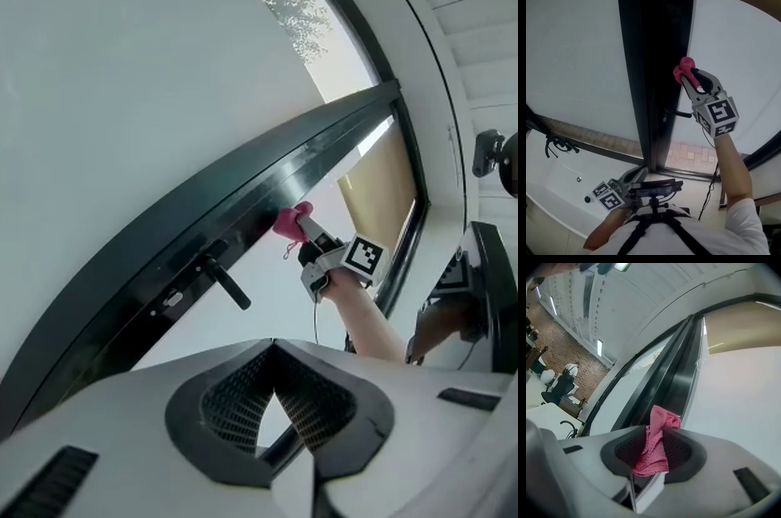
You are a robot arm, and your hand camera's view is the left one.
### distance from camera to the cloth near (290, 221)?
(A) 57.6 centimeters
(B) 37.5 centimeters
B

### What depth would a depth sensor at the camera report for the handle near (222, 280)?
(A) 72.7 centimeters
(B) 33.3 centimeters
B

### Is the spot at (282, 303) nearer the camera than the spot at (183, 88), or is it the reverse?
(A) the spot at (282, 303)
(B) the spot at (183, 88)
B

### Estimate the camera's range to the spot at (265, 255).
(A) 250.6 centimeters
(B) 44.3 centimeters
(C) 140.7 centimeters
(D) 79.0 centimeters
B

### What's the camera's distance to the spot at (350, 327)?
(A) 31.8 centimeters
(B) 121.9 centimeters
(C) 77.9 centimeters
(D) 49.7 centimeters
A

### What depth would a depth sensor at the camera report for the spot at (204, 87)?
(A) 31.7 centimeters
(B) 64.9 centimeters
A

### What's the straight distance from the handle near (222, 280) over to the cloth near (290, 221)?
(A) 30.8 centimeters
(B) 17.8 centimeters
B

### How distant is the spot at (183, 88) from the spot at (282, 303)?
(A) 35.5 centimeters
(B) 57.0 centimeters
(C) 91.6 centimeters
B

